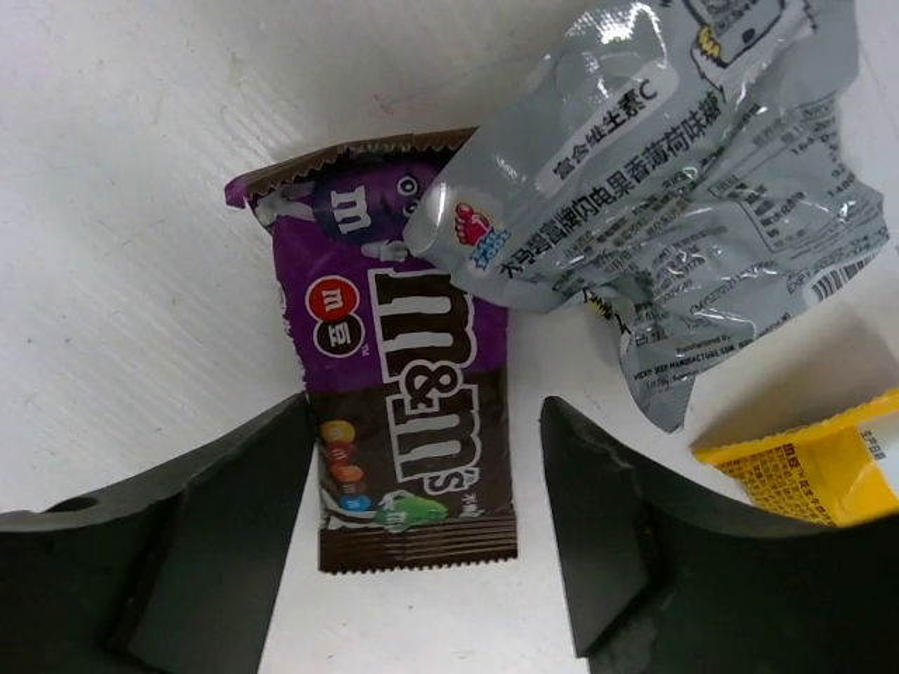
(1) So is the small yellow packet near (829,473) closer to the fingertips, or the purple-brown chocolate packet near (401,351)? Return JSON.
Solution: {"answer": "purple-brown chocolate packet"}
